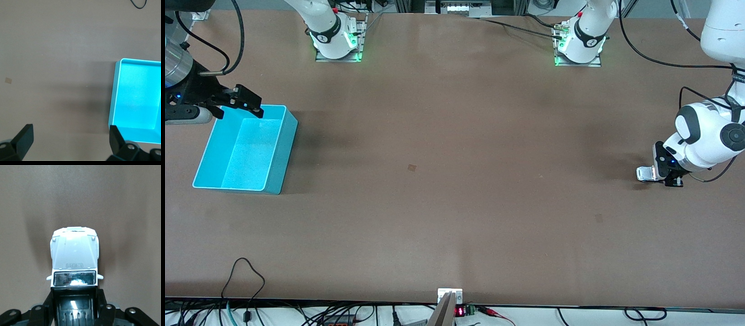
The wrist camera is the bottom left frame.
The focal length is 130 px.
Is the jeep at <74, 256> further back in the scene than the spot at <149, 307>?
[A] No [B] Yes
A

distance camera the spot at <88, 247>
[A] 255 mm [B] 126 mm
B

Please report the distance between the lens and the spot at <70, 320>.
[A] 181 mm [B] 118 mm
B

How much distance separates the camera from the spot at <140, 187>?
[A] 269 mm [B] 143 mm
B

